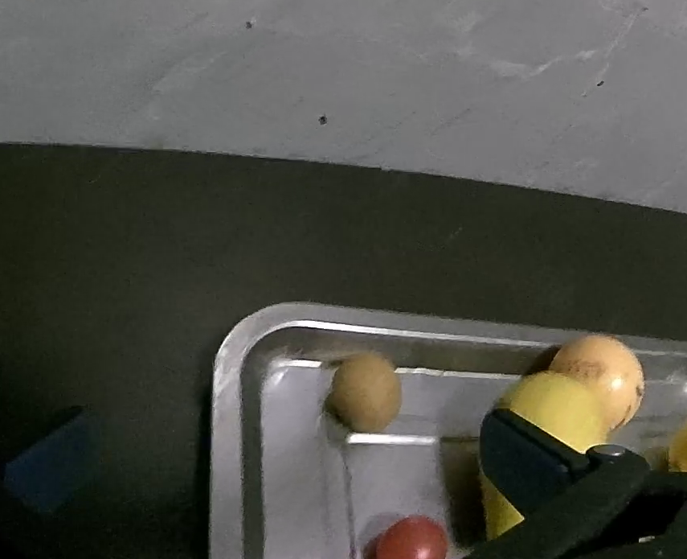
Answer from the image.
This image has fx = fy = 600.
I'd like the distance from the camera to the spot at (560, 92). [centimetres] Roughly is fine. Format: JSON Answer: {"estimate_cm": 34}
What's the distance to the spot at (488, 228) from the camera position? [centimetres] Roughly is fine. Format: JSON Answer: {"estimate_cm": 35}
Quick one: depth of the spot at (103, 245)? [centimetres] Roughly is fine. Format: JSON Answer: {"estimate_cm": 26}
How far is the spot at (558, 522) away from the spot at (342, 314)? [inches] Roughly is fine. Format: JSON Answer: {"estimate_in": 7}
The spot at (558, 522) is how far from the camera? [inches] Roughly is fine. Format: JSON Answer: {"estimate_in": 3}
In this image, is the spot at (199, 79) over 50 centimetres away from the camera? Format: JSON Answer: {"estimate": false}
